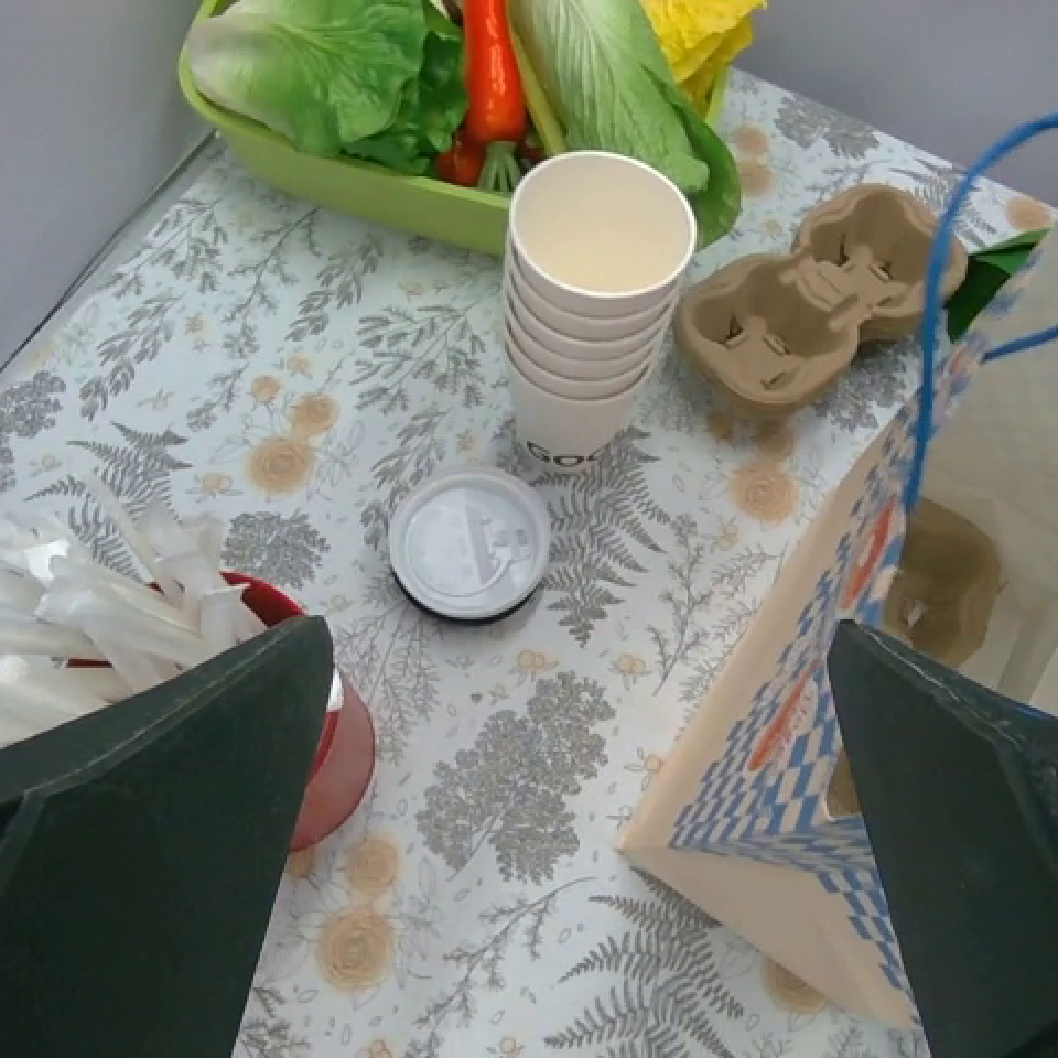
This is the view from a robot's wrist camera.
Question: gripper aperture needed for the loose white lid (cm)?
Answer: 9.3

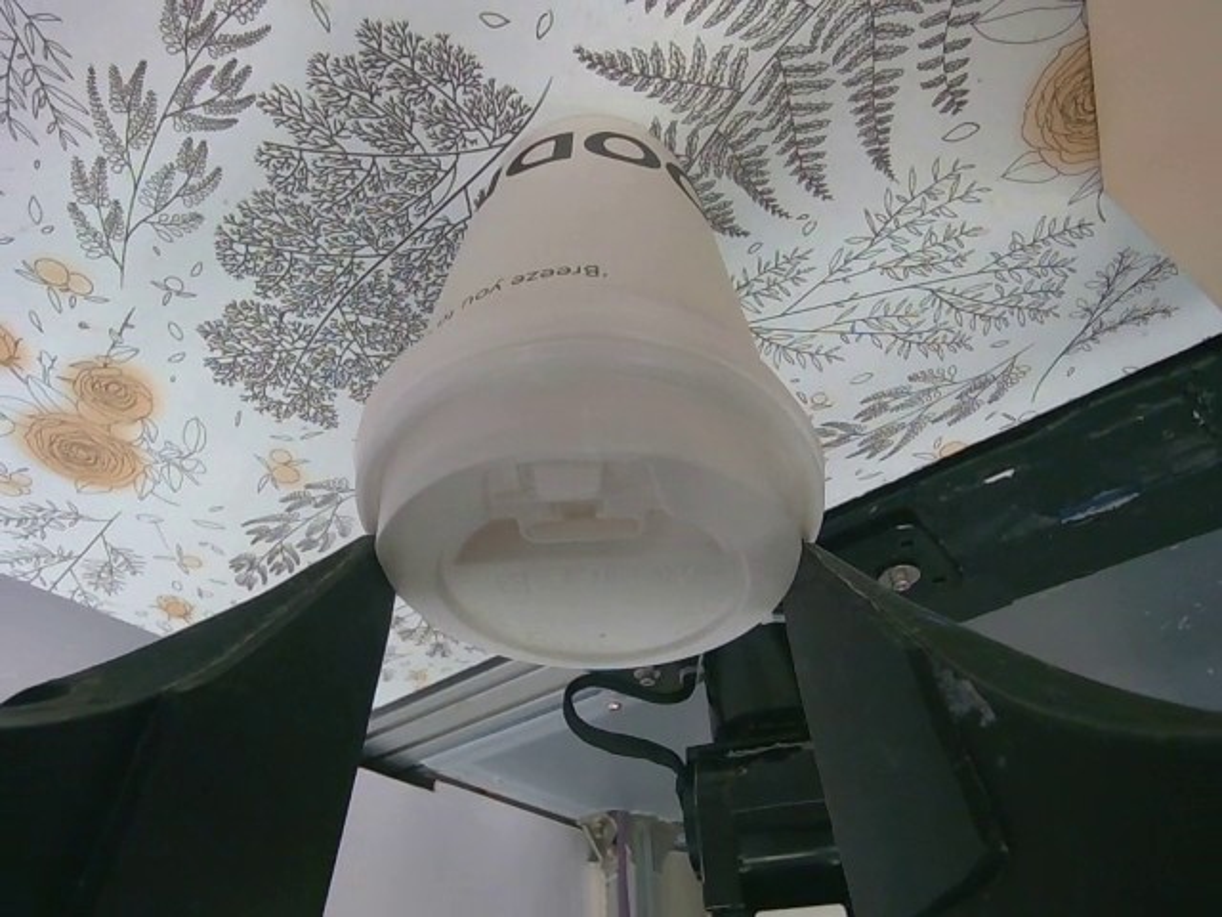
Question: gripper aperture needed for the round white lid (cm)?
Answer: 8.2

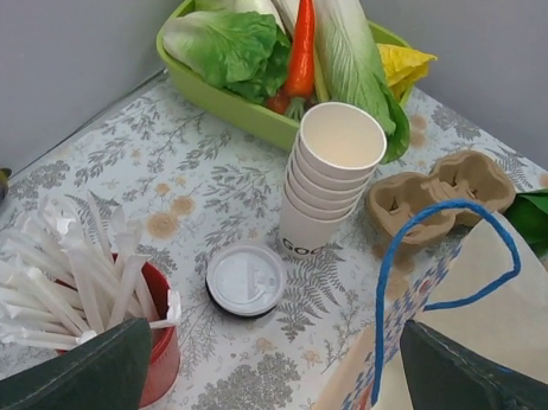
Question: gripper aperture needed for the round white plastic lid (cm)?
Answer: 9.4

